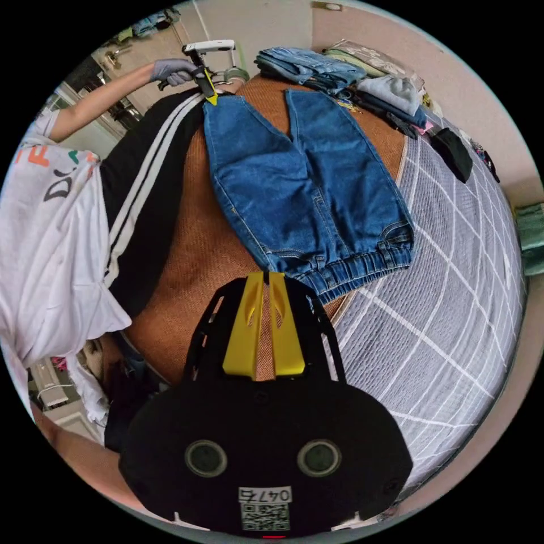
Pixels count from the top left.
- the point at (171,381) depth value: 10.5 in
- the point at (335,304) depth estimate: 12.5 in
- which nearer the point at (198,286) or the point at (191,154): the point at (198,286)
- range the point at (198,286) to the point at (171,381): 9.1 in
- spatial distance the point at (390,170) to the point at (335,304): 15.9 in
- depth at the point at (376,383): 11.7 in
